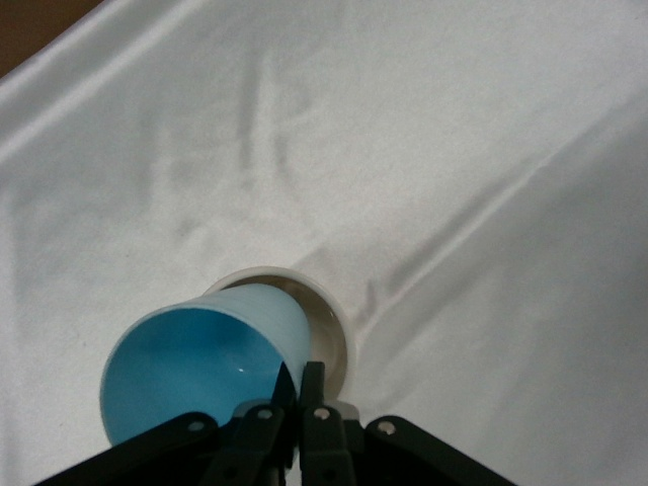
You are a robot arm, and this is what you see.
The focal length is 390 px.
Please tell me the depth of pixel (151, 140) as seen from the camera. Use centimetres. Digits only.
31.1
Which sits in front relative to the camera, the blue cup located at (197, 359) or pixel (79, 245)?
blue cup located at (197, 359)
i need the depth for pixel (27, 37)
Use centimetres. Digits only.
32.2
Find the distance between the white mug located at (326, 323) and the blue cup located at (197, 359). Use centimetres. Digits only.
9.9
